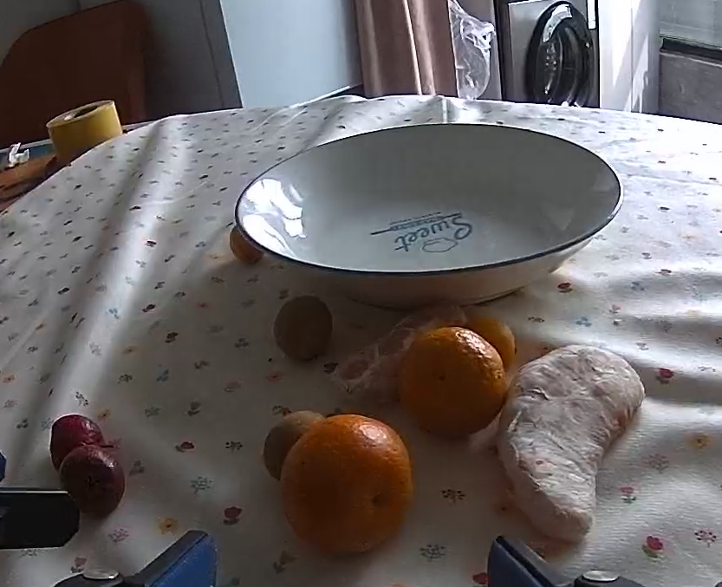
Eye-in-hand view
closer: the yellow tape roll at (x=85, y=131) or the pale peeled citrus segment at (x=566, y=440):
the pale peeled citrus segment
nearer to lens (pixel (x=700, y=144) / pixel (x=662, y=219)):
pixel (x=662, y=219)
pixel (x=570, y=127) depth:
21 inches
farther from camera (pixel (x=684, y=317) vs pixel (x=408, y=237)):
pixel (x=408, y=237)
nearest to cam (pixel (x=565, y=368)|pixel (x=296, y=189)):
pixel (x=565, y=368)
